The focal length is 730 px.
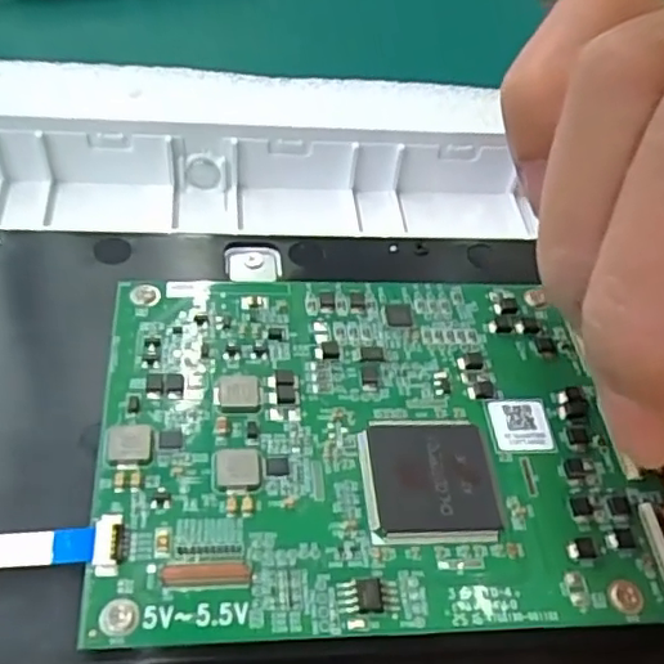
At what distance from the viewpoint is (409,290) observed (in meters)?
0.15

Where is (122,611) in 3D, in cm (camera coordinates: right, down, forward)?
(-3.0, 4.0, 10.1)

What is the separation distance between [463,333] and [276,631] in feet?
0.22

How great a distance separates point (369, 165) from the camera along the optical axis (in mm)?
178

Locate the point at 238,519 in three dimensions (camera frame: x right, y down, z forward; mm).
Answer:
(-15, 29, 112)

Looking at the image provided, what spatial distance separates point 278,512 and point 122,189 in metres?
0.10

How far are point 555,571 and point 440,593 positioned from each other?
0.02m

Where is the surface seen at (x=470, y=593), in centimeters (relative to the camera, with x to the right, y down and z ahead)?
(2.1, 3.9, 10.9)

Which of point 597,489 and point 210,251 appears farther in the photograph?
point 210,251

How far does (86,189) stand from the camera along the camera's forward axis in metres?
0.17

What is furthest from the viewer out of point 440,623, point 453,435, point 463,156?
point 463,156

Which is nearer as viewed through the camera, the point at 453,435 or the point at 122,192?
the point at 453,435

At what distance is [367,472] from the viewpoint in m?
0.12

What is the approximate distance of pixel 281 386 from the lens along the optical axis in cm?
13.0

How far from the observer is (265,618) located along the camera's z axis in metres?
0.10

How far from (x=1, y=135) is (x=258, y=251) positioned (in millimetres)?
63

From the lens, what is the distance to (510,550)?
115 mm

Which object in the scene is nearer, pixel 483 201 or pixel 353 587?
pixel 353 587

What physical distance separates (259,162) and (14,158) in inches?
2.20

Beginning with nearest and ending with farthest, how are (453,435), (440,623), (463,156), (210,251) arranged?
(440,623) → (453,435) → (210,251) → (463,156)

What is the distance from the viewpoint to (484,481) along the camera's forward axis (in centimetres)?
12.1

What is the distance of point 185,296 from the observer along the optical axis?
0.461 feet
